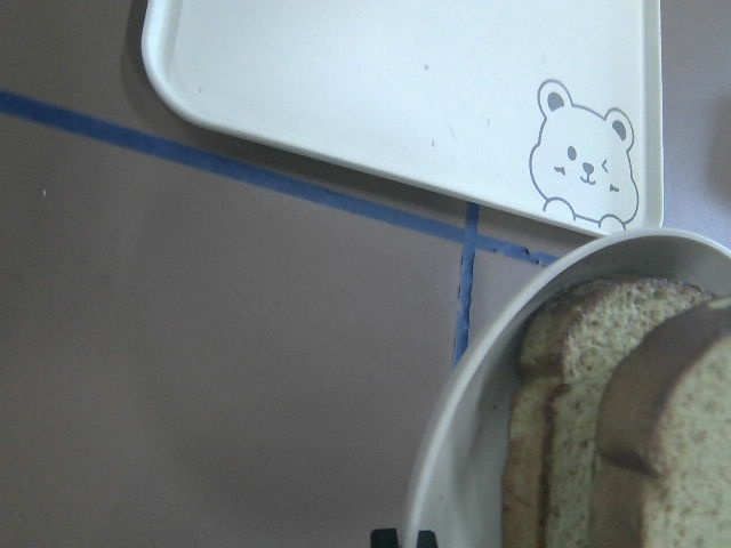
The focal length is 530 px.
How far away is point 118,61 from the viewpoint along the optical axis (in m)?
0.256

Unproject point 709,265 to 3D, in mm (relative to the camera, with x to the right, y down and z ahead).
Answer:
(136, -5, 210)

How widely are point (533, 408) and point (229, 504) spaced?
16.1cm

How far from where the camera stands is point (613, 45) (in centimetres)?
42.1

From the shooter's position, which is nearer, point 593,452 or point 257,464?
point 593,452

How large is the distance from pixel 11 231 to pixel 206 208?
0.084 m

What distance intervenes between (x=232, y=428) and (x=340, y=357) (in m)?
0.068

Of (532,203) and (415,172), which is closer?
(415,172)

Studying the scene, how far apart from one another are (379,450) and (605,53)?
1.138 ft

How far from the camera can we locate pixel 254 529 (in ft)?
0.860

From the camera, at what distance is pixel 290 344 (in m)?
0.281

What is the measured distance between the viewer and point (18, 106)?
9.27 inches

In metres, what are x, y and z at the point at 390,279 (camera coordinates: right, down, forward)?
(0.014, 0.001, 0.312)

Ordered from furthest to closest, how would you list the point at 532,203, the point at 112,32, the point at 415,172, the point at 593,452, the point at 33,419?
the point at 532,203
the point at 415,172
the point at 112,32
the point at 33,419
the point at 593,452

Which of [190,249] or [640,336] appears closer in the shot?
[640,336]

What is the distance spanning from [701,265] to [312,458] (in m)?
0.202

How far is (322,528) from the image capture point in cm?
27.8

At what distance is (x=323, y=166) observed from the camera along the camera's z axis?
0.980ft

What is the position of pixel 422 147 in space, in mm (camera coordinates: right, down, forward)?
(34, -79, 325)

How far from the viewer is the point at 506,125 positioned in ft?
1.173

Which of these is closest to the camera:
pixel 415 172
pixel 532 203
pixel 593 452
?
pixel 593 452

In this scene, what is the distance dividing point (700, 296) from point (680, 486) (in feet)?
0.269

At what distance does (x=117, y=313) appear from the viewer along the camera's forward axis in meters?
0.245
